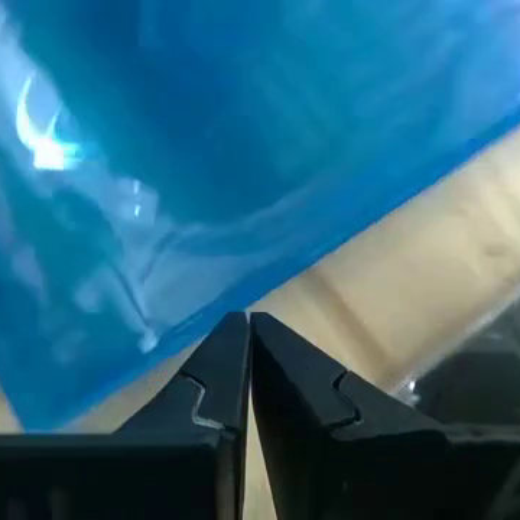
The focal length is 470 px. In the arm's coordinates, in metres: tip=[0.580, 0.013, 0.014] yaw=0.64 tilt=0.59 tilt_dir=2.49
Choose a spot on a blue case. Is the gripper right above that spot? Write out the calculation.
Blue case: pixel (148, 146)
Where the gripper would land: (261, 337)
Gap right in the image ≈ -0.030 m
Gap up in the image ≈ 0.052 m
Image right, in the arm's axes = (cos(yaw), sin(yaw)) = (cos(0.64), sin(0.64)) = (0.802, 0.597)
Image up, in the arm's axes = (-sin(yaw), cos(yaw)) = (-0.597, 0.802)
Move = gap right * image right + gap up * image up = -0.030 * (0.802, 0.597) + 0.052 * (-0.597, 0.802) = (-0.055, 0.024) m
New position = tip + move = (0.580, 0.013) + (-0.055, 0.024) = (0.525, 0.037) m
Length of the move = sqrt((-0.055)^2 + 0.024^2) = 0.060 m
Lined up (within 0.02 m)? 0.060 >= 0.02, so no
